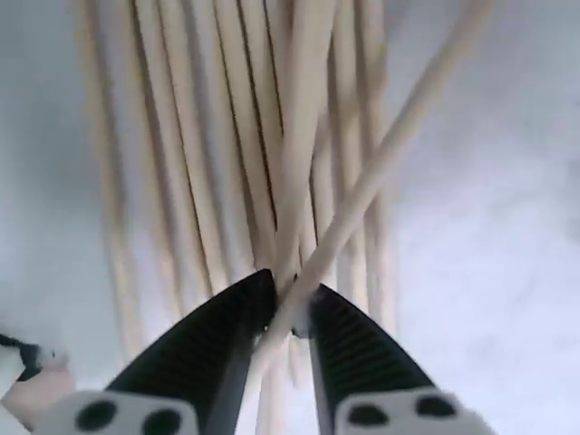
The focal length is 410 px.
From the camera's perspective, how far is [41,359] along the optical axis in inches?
7.10

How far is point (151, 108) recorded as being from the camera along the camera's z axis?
0.14 metres

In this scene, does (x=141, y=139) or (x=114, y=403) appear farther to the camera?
(x=141, y=139)

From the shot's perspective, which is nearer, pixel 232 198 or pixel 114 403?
pixel 114 403

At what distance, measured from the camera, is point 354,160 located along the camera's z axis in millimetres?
145

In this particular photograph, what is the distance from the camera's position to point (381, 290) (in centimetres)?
17.2

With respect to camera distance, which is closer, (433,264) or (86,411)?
(86,411)

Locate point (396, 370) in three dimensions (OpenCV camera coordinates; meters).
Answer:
(0.024, 0.034, 0.088)

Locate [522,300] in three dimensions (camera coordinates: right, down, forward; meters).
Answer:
(0.106, 0.040, 0.185)

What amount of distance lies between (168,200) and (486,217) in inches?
4.92

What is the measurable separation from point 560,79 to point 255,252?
127 mm

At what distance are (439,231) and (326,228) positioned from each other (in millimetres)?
51

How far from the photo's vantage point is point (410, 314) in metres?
0.18

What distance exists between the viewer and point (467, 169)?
158mm

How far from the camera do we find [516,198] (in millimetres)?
164

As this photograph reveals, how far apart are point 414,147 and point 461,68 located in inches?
1.20

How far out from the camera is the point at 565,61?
14.5 cm

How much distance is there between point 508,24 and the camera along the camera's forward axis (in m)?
0.14

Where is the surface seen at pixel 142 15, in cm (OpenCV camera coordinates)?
(-4.5, -6.2, 13.0)

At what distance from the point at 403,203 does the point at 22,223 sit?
14.6cm

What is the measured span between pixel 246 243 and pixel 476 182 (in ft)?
0.30
